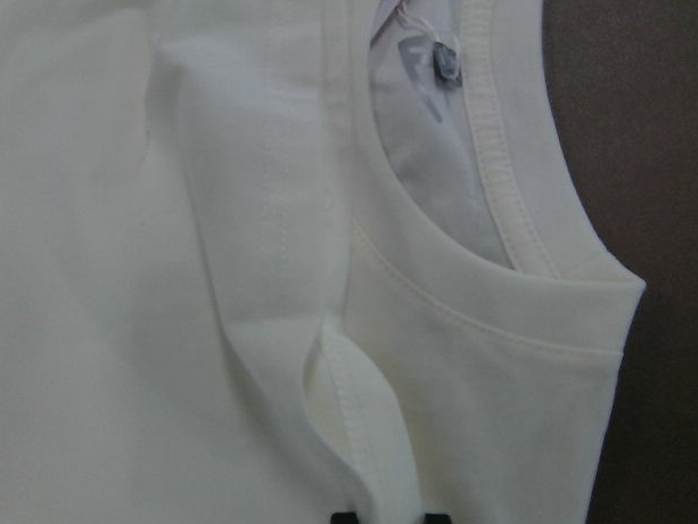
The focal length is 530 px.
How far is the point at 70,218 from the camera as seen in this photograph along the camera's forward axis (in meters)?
0.212

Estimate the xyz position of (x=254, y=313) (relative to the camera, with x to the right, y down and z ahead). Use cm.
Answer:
(-3.2, 1.8, 17.9)

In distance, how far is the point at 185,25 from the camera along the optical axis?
216 millimetres

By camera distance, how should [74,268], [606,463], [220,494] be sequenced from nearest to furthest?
[606,463]
[220,494]
[74,268]

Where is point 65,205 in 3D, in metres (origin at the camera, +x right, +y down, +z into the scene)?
(-0.115, -0.023, 0.213)

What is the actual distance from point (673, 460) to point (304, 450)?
0.360 feet

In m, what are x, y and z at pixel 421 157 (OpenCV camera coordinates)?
(0.025, -0.036, 0.181)

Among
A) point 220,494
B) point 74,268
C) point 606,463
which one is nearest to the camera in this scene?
point 606,463

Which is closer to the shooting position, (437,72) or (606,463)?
(606,463)

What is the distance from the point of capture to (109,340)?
0.645 ft

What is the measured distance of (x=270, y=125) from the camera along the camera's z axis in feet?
0.628

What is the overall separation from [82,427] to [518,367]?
155 millimetres

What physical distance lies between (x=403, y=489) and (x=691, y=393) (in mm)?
89

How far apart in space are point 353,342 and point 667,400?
3.77 inches

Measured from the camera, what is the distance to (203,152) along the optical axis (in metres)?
0.195

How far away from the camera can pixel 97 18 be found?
0.231m

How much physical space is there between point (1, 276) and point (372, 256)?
0.154m

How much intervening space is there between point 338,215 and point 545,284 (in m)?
0.072

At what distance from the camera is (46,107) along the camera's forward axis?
0.227m

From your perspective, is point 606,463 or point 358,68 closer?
point 606,463

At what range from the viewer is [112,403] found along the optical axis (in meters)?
0.191

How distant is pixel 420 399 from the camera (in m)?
0.169
